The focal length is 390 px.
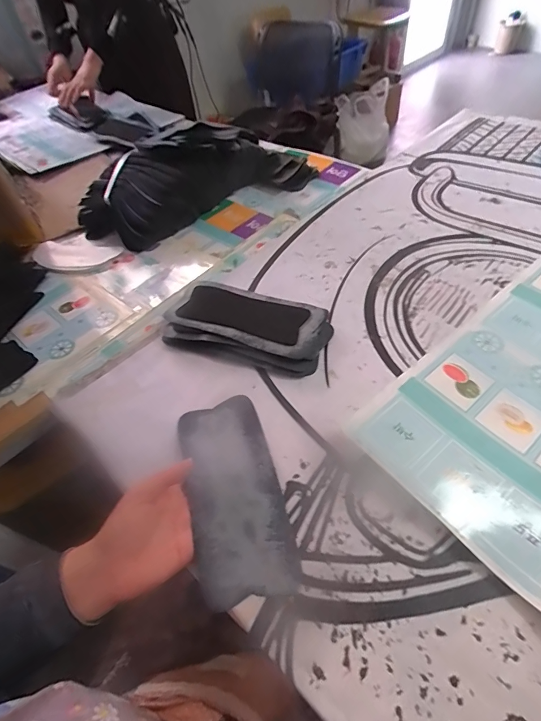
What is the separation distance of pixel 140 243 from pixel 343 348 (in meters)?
0.499

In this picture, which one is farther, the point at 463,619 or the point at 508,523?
the point at 508,523

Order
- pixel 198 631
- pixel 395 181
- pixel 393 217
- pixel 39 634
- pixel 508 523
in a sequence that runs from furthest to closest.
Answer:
1. pixel 395 181
2. pixel 393 217
3. pixel 198 631
4. pixel 508 523
5. pixel 39 634

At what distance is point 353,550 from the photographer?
38.0 centimetres

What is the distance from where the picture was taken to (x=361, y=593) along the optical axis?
0.357 meters

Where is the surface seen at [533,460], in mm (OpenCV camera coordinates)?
(285, 109, 419)

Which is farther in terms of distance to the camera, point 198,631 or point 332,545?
point 198,631

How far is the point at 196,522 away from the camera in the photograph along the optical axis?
388 millimetres

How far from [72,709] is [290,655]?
16.8cm

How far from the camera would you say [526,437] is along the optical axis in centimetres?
43.7

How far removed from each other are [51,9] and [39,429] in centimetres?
114.2

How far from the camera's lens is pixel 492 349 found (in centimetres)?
51.4

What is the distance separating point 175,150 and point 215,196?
11.2cm

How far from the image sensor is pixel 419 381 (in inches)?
18.84

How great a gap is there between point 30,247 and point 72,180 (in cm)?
26.1

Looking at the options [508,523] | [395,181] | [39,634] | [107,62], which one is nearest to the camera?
[39,634]

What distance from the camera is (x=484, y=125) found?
3.148 feet

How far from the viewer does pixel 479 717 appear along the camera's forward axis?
30.0 cm

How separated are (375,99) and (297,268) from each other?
2.262m

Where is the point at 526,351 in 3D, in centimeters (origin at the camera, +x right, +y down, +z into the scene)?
(33.5, -1.2, 50.8)

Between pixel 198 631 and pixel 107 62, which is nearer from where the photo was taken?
pixel 198 631

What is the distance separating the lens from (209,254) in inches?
27.74

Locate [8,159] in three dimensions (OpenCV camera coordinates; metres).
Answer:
(-0.772, -0.593, 1.143)
